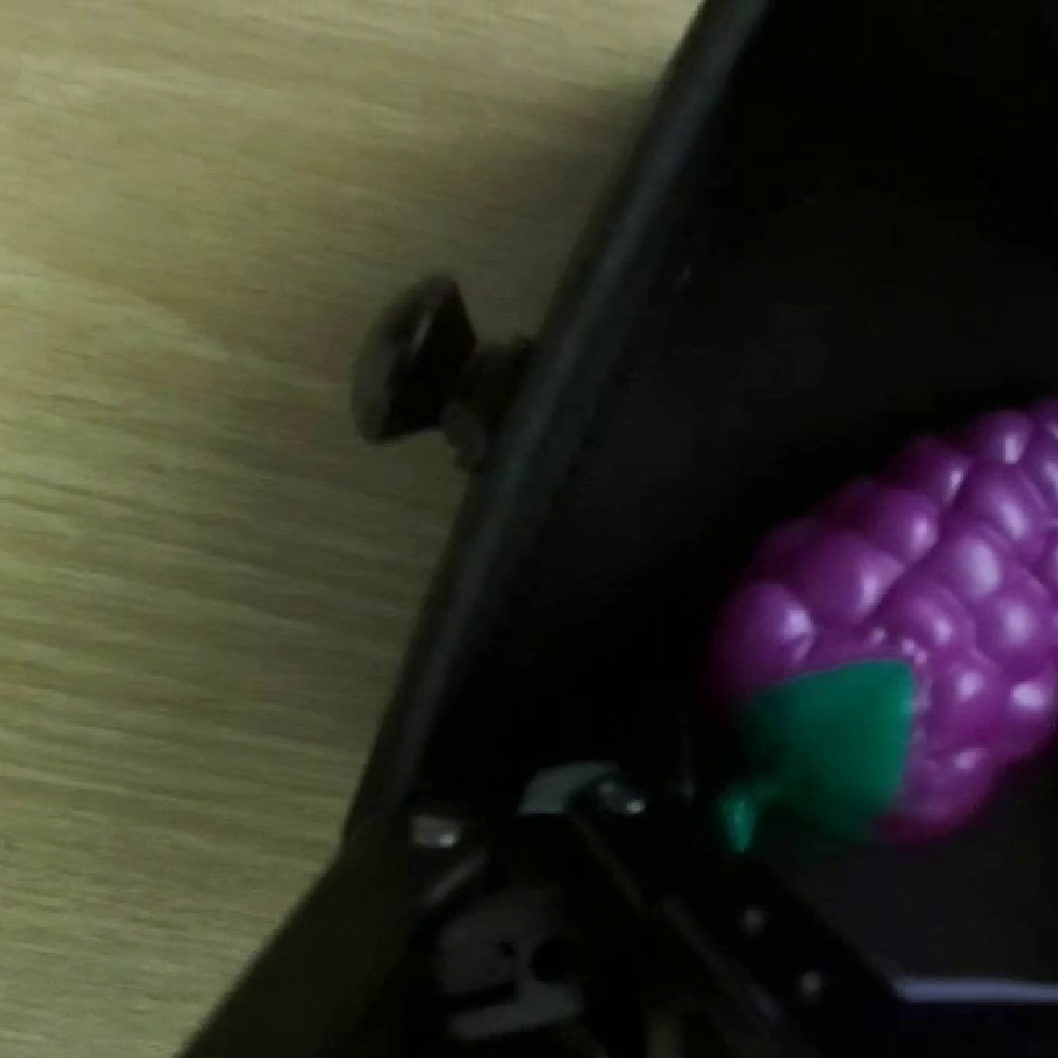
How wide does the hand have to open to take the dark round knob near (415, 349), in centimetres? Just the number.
1.3
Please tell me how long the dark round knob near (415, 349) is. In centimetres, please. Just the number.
2.2
